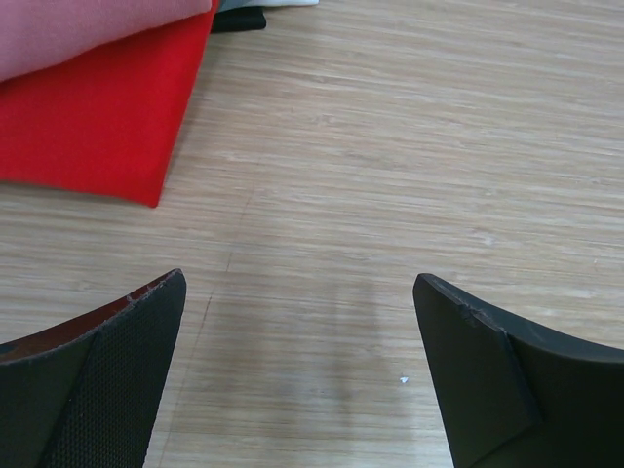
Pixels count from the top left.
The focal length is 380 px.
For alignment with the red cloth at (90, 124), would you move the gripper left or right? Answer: left
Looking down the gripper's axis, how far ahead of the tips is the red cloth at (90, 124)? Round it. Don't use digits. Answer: eight centimetres
